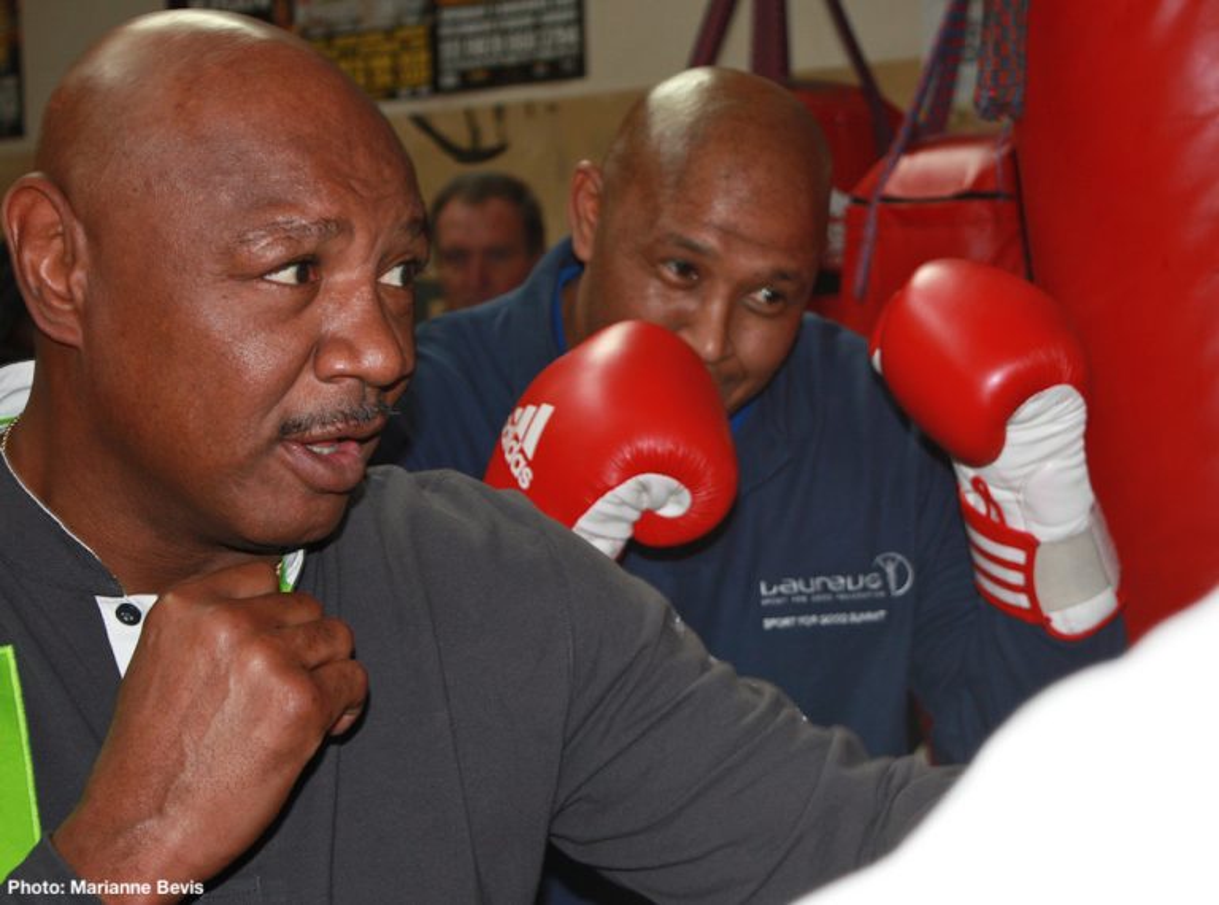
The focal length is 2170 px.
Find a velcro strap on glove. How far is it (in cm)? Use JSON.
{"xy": [1043, 570], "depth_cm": 149.2}
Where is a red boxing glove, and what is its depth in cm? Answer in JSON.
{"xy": [1005, 435], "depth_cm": 146.5}
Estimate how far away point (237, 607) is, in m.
1.11
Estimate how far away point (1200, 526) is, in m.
1.33
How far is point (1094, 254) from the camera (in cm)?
140.0
